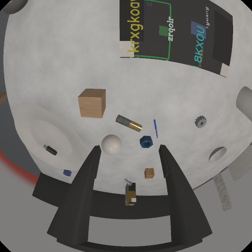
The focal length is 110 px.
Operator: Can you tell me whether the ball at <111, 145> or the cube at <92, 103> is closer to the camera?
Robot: The cube
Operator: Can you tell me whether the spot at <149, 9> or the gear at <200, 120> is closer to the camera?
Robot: The spot at <149, 9>
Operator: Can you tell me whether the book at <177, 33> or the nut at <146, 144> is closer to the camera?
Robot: The book
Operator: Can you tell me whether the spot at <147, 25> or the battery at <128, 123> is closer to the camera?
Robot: The spot at <147, 25>
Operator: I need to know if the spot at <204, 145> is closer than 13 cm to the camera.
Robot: Nope
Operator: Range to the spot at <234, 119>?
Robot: 19.3 cm
